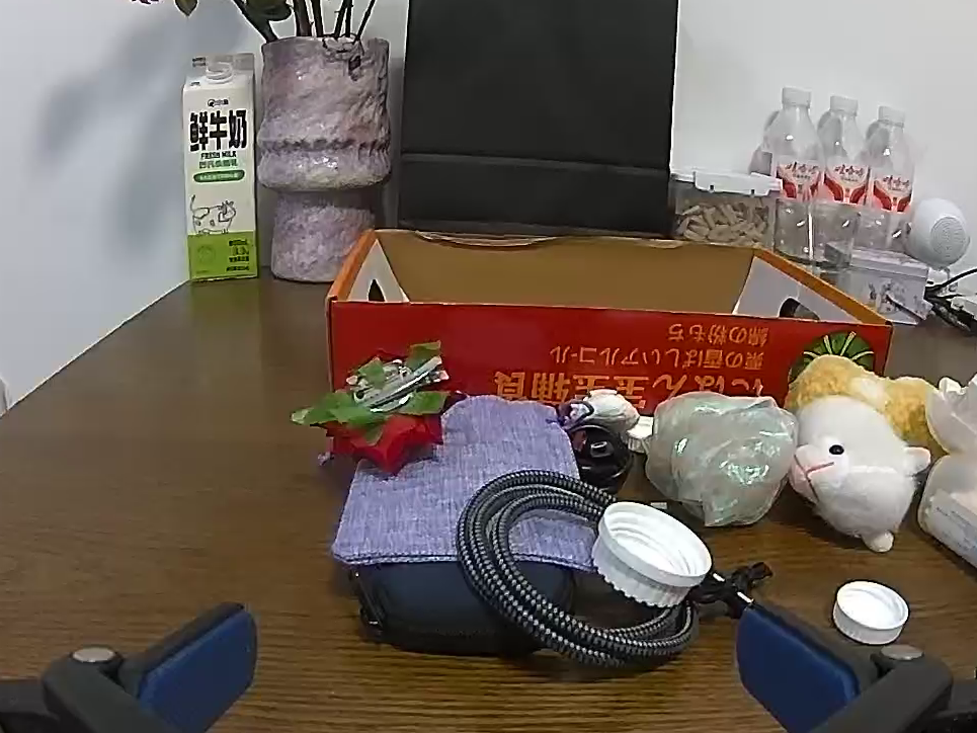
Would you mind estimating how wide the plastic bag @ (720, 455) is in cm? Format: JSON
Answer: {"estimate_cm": 6.3}
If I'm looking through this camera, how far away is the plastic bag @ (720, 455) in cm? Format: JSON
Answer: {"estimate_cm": 30.9}
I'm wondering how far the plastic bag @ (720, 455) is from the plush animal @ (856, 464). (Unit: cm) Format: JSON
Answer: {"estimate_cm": 6.4}
